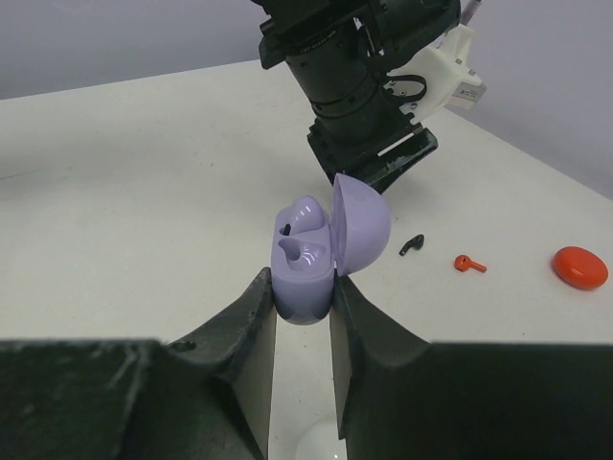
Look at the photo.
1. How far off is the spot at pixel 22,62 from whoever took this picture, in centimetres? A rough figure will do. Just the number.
59
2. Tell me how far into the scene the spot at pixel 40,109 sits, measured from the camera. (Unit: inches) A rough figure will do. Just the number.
21
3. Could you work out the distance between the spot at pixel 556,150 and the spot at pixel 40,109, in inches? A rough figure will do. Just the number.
29
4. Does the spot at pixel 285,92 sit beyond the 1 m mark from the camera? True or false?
False.
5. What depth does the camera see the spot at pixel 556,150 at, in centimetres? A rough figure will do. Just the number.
54
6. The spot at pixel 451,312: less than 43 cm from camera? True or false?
True.
